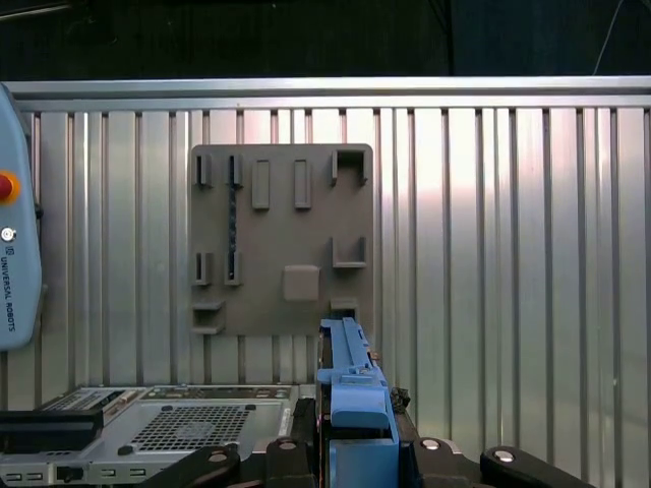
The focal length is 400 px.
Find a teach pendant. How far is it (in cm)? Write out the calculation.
Position in the image: (15, 264)
Edge pixels: (21, 118), (21, 347)
Apparent span = 347 − 118 = 229 px
Physical span ≈ 24.7 cm
Distance = focal length × physical span ÷ apparent span = 400 × 24.7 ÷ 229 = 43.1 cm
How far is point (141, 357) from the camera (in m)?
0.462
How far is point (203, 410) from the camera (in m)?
0.383
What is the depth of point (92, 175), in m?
0.463
